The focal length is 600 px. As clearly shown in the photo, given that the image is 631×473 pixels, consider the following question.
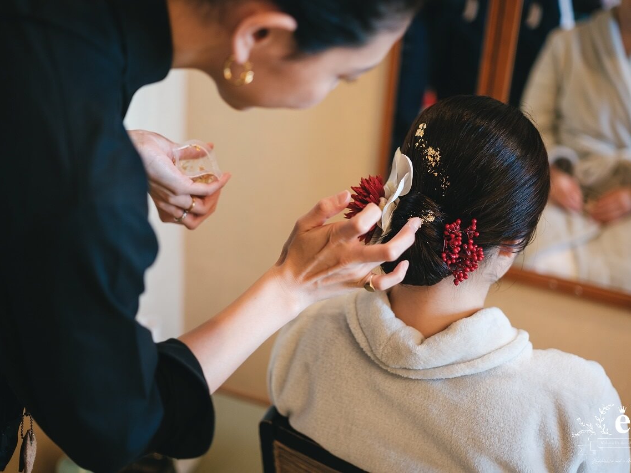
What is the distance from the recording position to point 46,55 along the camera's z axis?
58 centimetres

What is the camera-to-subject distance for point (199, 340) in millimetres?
780

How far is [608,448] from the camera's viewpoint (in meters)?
0.94

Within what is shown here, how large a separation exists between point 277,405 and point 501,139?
0.64m

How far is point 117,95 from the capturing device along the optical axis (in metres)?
0.65

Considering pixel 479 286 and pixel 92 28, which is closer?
pixel 92 28

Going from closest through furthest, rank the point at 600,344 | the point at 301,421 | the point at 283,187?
the point at 301,421 → the point at 600,344 → the point at 283,187

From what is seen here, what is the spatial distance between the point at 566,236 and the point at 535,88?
445 mm

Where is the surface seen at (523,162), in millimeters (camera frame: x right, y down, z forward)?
(320, -114, 923)

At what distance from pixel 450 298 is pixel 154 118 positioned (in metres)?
1.39

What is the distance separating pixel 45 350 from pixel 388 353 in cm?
58

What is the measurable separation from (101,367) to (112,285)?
0.31 feet

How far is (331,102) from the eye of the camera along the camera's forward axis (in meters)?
2.03

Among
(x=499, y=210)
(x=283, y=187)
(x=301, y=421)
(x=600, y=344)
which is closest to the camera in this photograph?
(x=499, y=210)

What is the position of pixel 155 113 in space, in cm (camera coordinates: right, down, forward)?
(-55, -42, 206)

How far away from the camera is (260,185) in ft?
7.24

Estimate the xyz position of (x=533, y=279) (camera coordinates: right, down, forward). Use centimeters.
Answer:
(67, 13, 185)

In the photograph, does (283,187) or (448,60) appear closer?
(448,60)

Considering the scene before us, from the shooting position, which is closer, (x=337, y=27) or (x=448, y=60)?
(x=337, y=27)

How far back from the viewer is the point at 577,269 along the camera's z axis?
1.79 metres

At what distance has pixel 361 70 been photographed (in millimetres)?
687

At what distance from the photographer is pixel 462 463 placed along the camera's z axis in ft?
3.21

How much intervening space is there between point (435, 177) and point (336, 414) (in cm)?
47
